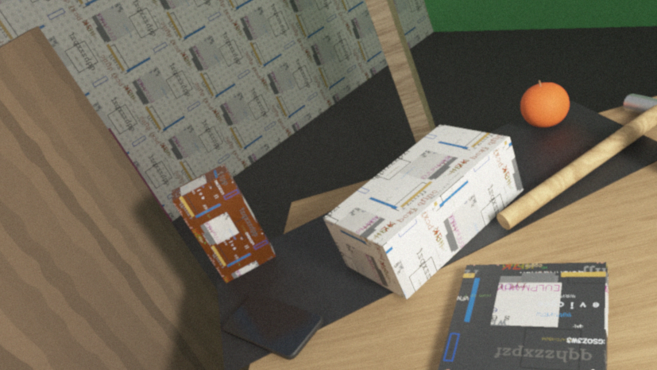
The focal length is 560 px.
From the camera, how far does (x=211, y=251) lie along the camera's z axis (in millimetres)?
861

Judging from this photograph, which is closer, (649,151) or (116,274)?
(649,151)

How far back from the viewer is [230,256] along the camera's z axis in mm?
874

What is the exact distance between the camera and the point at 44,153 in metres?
0.835

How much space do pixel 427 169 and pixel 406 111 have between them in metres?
1.246

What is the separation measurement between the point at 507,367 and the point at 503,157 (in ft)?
0.981

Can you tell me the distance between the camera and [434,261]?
0.715 meters

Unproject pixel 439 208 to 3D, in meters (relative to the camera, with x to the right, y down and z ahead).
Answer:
(0.140, 0.029, 0.699)

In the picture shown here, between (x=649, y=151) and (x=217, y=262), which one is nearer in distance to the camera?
(x=649, y=151)

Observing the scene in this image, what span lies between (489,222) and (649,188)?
201 millimetres

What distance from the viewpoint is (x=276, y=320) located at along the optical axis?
75.6cm

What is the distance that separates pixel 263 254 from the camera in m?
0.889

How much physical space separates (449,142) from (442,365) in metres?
0.333

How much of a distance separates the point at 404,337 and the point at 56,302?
1.591ft

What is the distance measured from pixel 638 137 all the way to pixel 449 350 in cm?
42.8

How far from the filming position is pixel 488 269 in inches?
26.56

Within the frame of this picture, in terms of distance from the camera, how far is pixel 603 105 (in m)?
2.608

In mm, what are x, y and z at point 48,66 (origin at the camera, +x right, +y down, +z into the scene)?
(-446, -189, 896)

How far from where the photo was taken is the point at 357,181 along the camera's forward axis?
2.922 meters

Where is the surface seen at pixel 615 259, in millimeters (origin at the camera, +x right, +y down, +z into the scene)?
(326, 85, 627)
